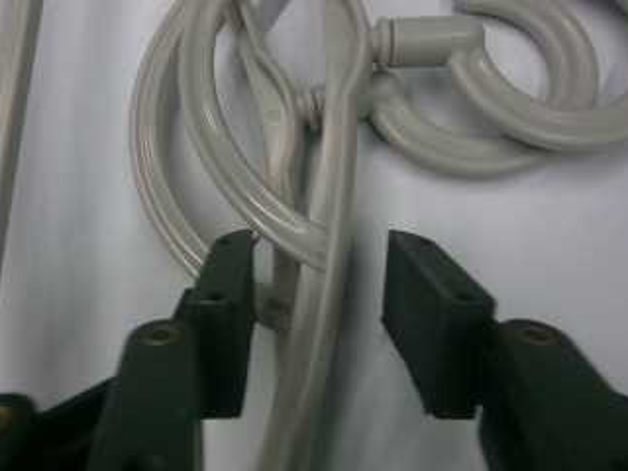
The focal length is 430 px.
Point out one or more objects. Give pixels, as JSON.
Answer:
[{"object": "crossed hanger bars", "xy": [332, 187]}]

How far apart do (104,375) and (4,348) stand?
0.036m

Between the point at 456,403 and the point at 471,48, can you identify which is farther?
the point at 471,48

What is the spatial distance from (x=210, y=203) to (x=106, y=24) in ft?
0.279

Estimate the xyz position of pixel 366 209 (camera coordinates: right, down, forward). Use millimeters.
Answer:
(15, -8, 125)

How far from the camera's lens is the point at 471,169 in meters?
0.119

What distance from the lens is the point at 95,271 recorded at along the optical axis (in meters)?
0.129

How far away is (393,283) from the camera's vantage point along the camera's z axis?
92 millimetres

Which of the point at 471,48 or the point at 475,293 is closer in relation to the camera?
the point at 475,293

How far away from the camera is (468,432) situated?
0.108 m

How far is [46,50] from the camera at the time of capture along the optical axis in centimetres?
15.3

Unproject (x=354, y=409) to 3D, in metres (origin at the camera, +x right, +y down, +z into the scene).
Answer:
(0.010, 0.045, 0.112)

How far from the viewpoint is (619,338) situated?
0.110m

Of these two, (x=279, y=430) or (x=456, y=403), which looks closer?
(x=456, y=403)

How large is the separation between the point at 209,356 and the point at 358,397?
54 millimetres

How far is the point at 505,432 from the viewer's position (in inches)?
2.55

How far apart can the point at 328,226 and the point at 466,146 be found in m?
0.048

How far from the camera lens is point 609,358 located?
0.109 metres
